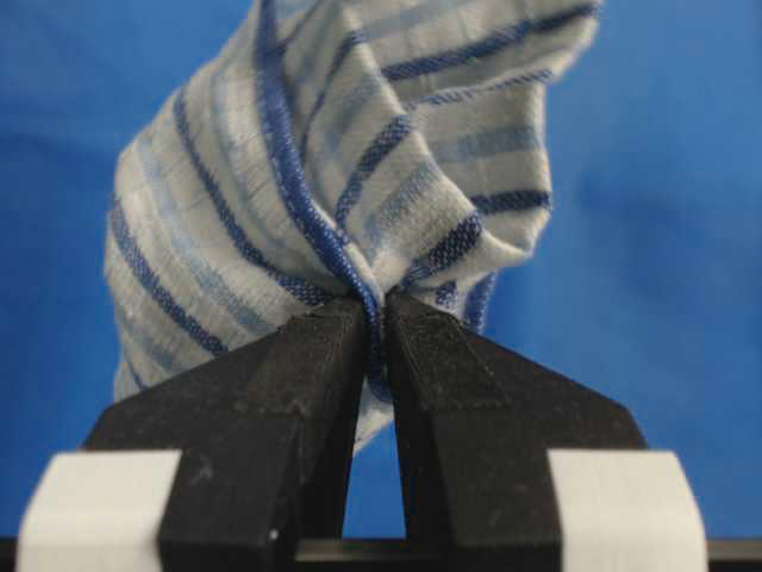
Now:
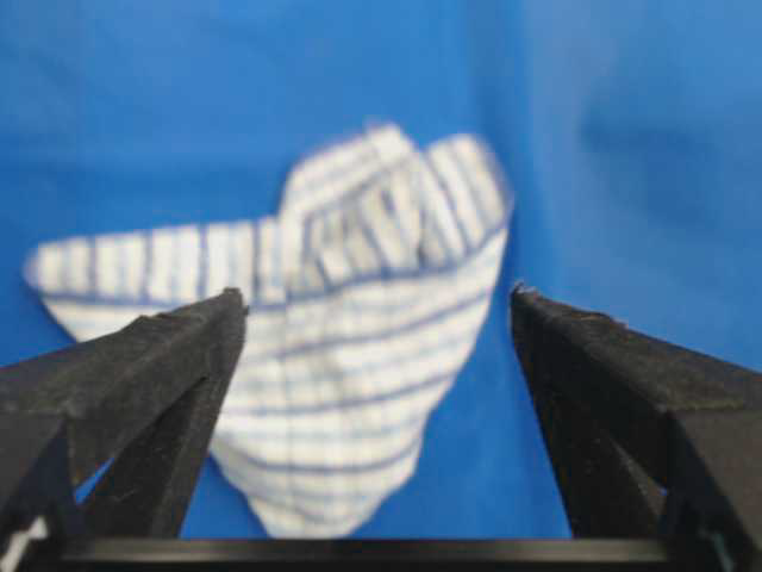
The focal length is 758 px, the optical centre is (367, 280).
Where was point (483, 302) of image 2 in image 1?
hidden
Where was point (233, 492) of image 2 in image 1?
hidden
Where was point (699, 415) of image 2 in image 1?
on the gripper
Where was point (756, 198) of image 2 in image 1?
[743, 292]
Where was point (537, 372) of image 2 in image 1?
on the gripper
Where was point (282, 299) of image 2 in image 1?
moved
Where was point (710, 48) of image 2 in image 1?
[717, 142]
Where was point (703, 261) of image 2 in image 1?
[687, 345]
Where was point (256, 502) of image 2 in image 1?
hidden
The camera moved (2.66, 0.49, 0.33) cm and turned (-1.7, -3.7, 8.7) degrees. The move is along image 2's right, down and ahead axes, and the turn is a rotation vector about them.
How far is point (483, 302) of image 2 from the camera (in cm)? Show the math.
Same point in image 1: hidden, so can't triangulate
Estimated depth ≈ 38.5 cm
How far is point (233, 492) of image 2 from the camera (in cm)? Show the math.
Same point in image 1: hidden, so can't triangulate
Estimated depth ≈ 36.3 cm
